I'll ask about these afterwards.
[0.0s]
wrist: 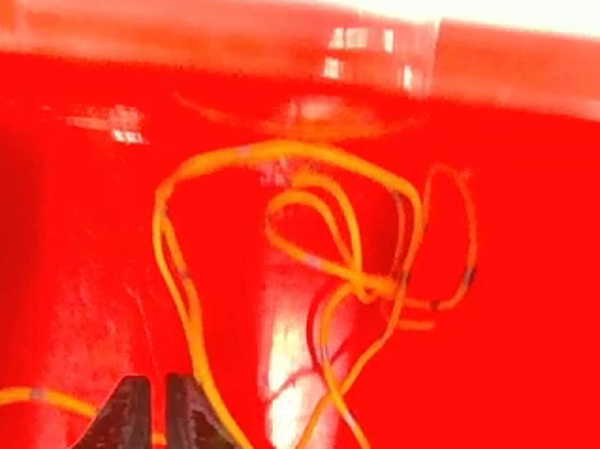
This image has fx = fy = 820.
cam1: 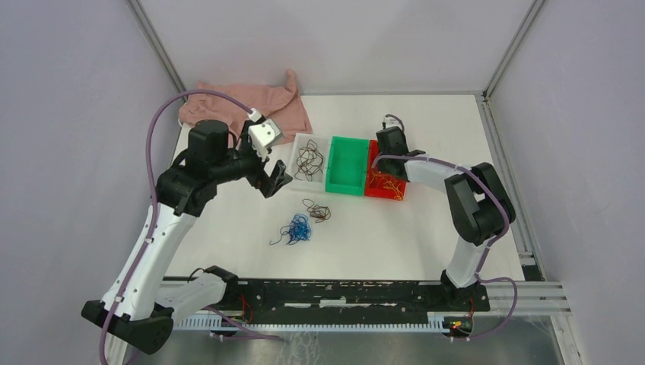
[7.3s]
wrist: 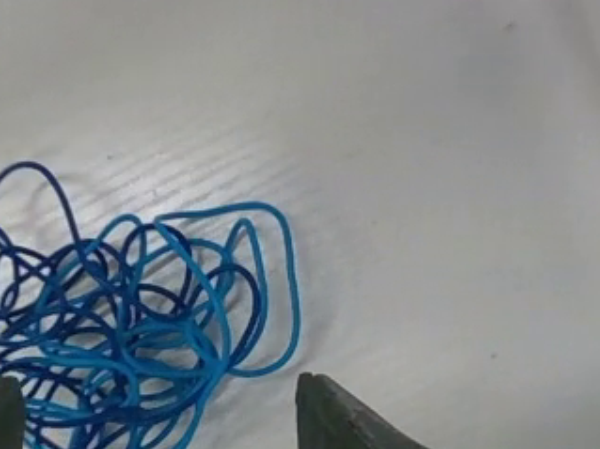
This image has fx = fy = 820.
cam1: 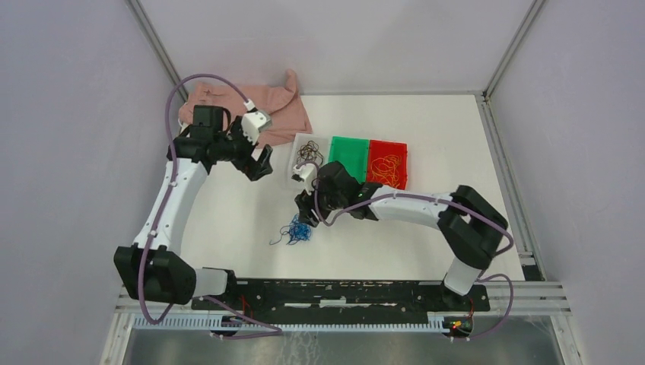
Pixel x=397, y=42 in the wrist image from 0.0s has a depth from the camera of 0.094 m.
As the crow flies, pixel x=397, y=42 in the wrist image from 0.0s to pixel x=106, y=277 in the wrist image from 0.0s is 0.086 m.
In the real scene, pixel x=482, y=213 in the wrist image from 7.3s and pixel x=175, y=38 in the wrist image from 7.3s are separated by 0.095 m, point to point.
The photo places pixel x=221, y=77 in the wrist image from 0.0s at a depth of 0.096 m.
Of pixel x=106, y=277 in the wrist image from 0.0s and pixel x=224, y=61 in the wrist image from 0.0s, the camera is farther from pixel x=106, y=277 in the wrist image from 0.0s.
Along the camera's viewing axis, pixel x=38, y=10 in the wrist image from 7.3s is 0.235 m out.
